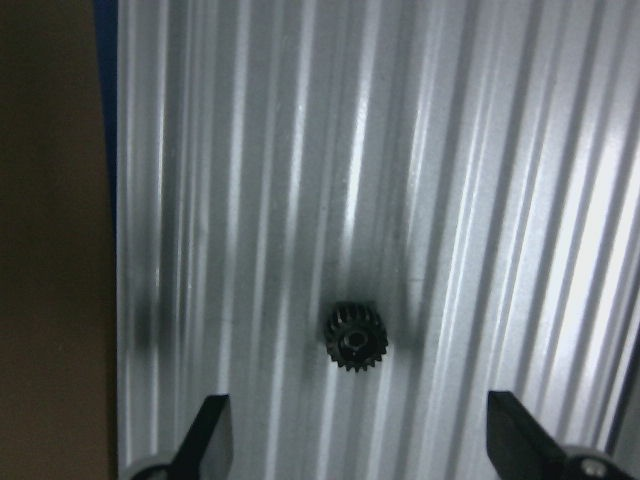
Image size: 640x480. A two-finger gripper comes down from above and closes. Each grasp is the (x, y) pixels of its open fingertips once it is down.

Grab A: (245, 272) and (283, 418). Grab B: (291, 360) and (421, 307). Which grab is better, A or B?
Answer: B

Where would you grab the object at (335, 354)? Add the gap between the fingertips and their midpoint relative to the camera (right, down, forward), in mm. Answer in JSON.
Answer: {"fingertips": [[294, 344], [414, 324]], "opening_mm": 43, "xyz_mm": [11, 34, 167]}

